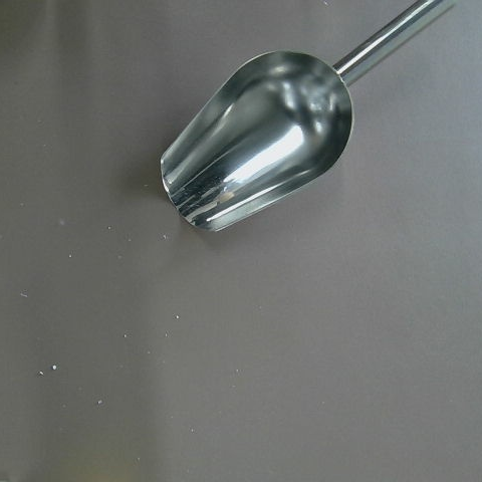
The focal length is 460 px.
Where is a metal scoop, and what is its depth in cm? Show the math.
Location: (275, 128)
Edges: (264, 54), (347, 137)
Span in pixels = √((347 - 264)² + (137 - 54)²) = 117 px
Physical span ≈ 8.2 cm
Distance from the camera = focal length · physical span / span in pixels = 460 · 8.2 / 117 = 32.2 cm
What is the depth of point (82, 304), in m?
0.359
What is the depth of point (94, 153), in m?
0.364
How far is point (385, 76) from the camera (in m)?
0.362
